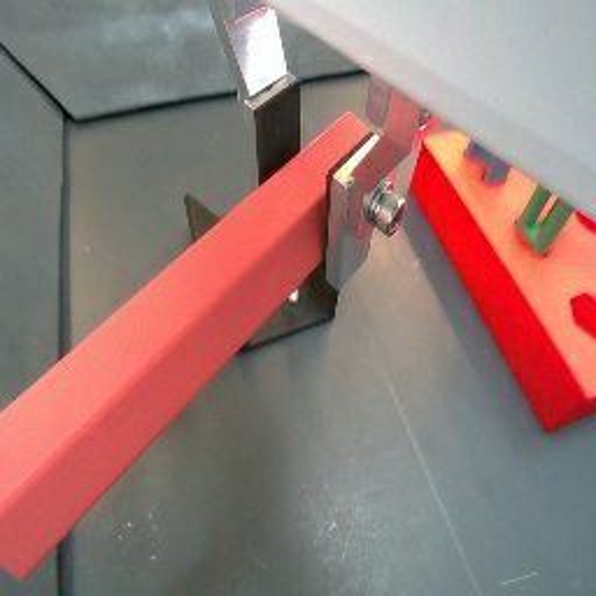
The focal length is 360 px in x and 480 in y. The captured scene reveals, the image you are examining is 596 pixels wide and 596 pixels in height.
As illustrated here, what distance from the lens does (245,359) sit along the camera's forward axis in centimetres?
30.3

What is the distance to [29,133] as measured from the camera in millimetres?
378

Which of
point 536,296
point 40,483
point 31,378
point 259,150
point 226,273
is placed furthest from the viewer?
point 536,296

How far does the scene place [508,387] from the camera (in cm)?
30.3

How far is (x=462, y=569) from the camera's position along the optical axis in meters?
0.24

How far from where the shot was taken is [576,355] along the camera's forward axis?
0.26 metres

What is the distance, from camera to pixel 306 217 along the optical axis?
13.5 cm

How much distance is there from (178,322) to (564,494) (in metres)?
0.30

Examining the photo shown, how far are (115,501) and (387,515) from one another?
0.19 metres

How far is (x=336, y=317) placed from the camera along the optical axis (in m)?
0.33

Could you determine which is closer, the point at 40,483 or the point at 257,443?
the point at 40,483

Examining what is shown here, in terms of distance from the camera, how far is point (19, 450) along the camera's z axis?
0.10 m

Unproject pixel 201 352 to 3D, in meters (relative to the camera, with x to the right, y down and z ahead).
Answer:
(-0.030, 0.014, 0.120)

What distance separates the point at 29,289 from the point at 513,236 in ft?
1.34

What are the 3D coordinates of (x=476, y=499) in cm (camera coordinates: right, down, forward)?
(13.3, 10.9, 26.0)

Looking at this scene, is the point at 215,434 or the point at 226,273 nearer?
the point at 226,273

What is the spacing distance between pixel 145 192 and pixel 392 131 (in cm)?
33.5

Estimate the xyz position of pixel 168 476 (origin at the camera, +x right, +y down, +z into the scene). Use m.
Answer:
(-0.087, 0.095, 0.258)

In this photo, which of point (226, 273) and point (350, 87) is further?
point (350, 87)

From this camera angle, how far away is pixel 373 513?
0.25 metres

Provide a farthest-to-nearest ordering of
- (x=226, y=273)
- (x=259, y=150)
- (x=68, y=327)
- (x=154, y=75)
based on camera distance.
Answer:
1. (x=154, y=75)
2. (x=68, y=327)
3. (x=259, y=150)
4. (x=226, y=273)

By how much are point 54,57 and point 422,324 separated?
46.6 centimetres

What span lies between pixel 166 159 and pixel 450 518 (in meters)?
0.38
